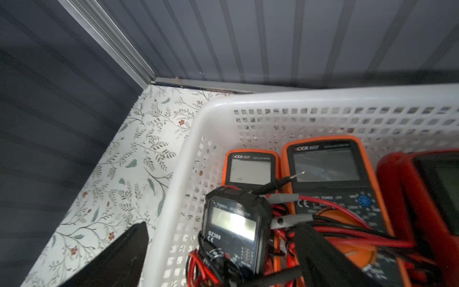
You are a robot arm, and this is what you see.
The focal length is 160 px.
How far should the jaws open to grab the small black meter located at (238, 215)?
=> I'd put it at 0.063 m.
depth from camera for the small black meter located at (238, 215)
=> It's 0.147 m away.
